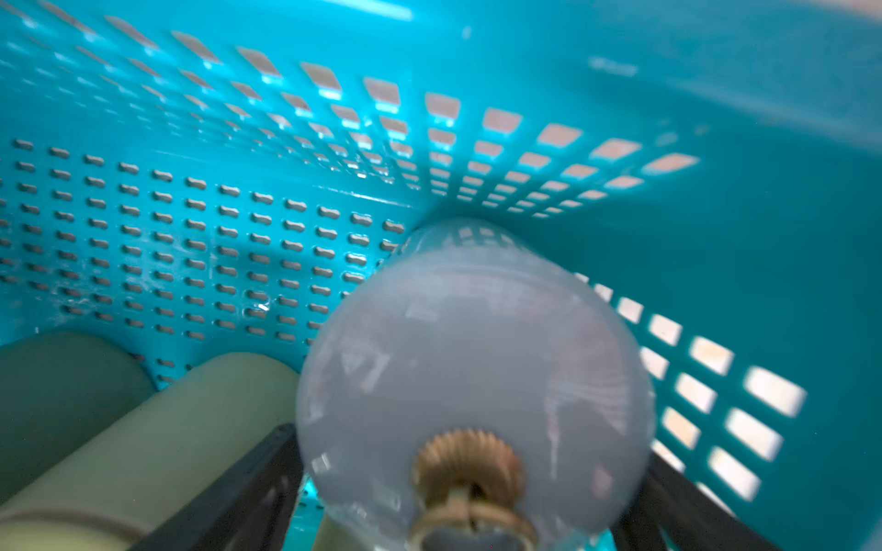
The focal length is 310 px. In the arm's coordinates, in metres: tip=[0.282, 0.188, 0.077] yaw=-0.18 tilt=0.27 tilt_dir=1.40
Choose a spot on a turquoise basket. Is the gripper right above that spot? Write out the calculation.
Turquoise basket: at (216, 184)
Where the gripper would land: (445, 351)
Gap right in the picture ≈ -0.107 m
Gap up in the picture ≈ 0.077 m
Picture right, in the arm's axes = (cos(yaw), sin(yaw)) = (cos(-0.18), sin(-0.18)) = (0.984, -0.179)
Picture up, in the arm's axes = (-sin(yaw), cos(yaw)) = (0.179, 0.984)
Move = gap right × picture right + gap up × picture up = -0.107 × (0.984, -0.179) + 0.077 × (0.179, 0.984) = (-0.092, 0.095) m
Goal = tip + move = (0.282, 0.188) + (-0.092, 0.095) = (0.190, 0.283) m
Distance to move = √((-0.092)² + 0.095²) = 0.132 m
Lined up (within 0.02 m)? 0.132 ≥ 0.02, so no
